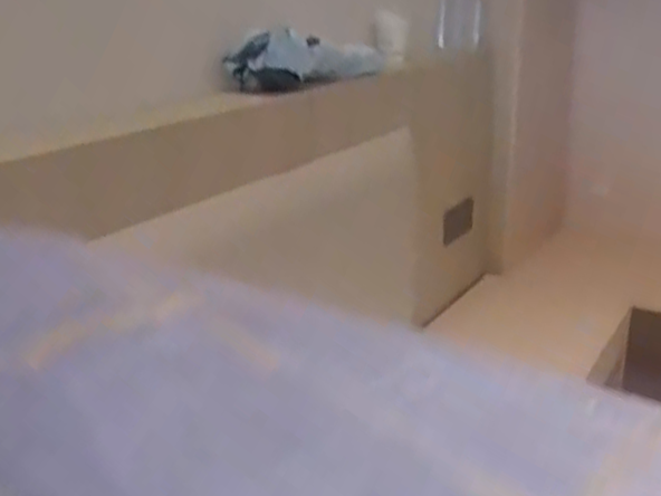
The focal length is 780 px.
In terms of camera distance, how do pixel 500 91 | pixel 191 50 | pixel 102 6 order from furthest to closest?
pixel 500 91 > pixel 191 50 > pixel 102 6

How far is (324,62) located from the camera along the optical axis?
1.259 meters

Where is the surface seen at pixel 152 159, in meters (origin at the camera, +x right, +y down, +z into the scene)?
(-0.268, -0.134, 1.181)

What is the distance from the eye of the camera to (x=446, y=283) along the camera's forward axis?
1873 mm

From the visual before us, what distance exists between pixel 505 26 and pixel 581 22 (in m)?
0.300

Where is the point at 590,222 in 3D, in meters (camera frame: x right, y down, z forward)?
(0.699, -0.068, 2.086)

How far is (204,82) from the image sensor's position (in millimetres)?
1244

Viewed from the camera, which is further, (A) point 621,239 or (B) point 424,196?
(A) point 621,239

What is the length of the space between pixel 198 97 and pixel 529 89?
3.326 ft

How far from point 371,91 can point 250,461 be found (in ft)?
4.125

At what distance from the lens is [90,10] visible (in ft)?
3.019

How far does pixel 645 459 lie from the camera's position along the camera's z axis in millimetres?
266

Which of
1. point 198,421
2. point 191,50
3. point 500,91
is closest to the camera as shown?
point 198,421

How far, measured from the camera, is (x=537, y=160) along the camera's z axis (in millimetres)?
2045

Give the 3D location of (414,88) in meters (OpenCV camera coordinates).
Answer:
(0.167, -0.315, 1.542)

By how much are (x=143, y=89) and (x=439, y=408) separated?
922 millimetres

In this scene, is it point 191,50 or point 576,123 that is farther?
point 576,123

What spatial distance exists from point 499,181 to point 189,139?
37.73 inches

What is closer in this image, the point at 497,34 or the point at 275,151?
the point at 275,151

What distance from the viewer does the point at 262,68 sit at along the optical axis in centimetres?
117.4

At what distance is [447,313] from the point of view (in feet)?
6.416

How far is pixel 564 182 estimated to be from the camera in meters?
2.093

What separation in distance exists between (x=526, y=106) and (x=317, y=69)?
875 millimetres
